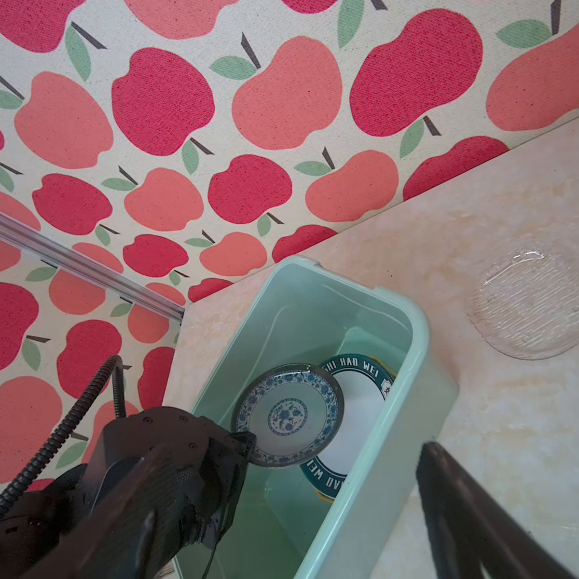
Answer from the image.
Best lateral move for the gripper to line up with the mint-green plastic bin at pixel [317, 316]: right.
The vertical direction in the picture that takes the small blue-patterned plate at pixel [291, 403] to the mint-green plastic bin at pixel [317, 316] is up.
